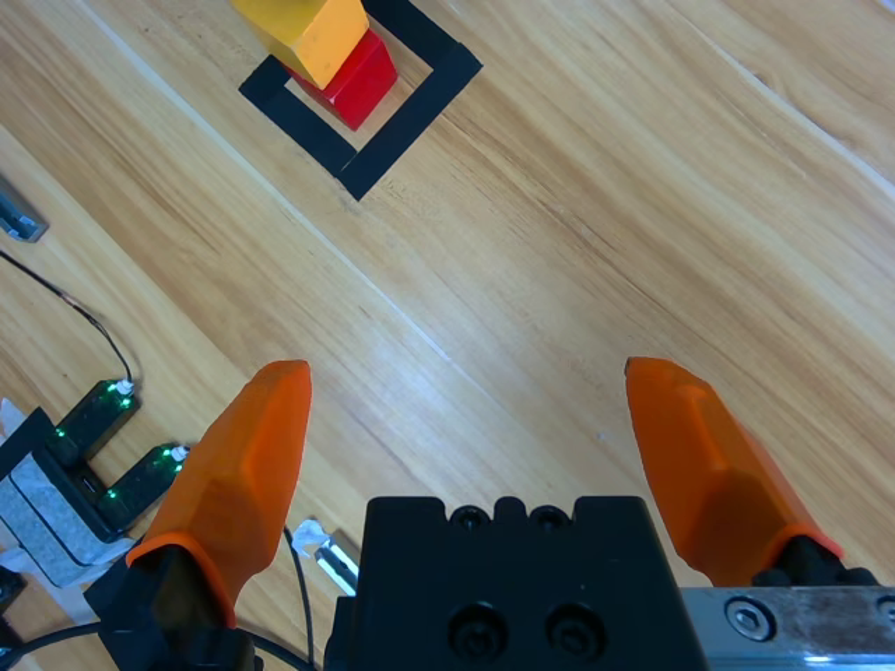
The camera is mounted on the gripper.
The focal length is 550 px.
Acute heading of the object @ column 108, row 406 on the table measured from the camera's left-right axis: 43 degrees
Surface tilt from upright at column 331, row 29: 1 degree
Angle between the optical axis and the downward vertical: 8 degrees
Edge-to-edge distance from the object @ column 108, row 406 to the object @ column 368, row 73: 193 millimeters
